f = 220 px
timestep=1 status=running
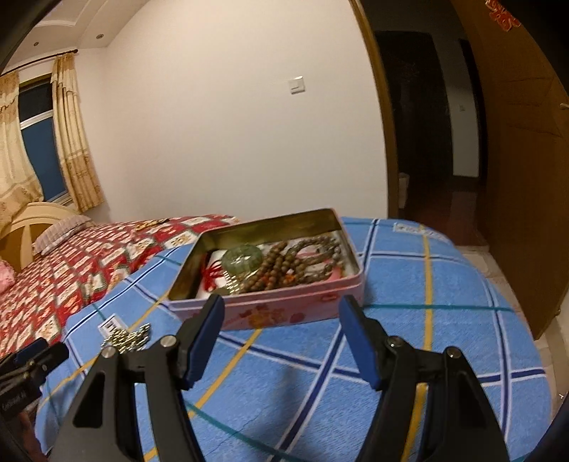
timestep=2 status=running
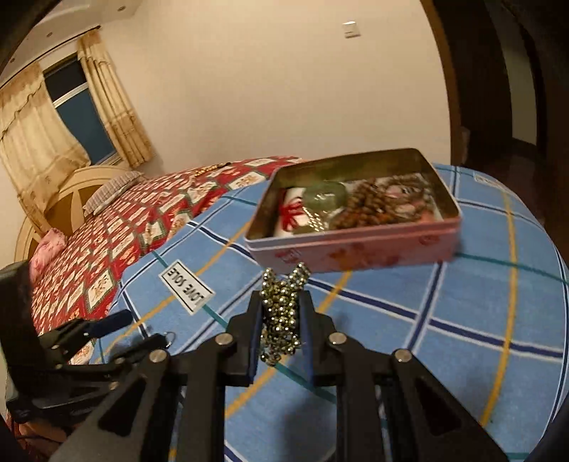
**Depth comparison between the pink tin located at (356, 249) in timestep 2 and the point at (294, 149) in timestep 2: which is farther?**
the point at (294, 149) in timestep 2

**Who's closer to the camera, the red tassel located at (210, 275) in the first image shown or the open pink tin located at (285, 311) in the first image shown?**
the open pink tin

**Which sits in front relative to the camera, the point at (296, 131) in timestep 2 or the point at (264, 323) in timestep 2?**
the point at (264, 323) in timestep 2

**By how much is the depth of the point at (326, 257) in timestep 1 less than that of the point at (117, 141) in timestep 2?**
124.8 centimeters

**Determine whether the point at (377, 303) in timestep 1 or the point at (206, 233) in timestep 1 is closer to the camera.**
the point at (377, 303) in timestep 1

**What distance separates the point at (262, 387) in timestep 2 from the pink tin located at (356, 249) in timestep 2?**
~12.9 centimeters

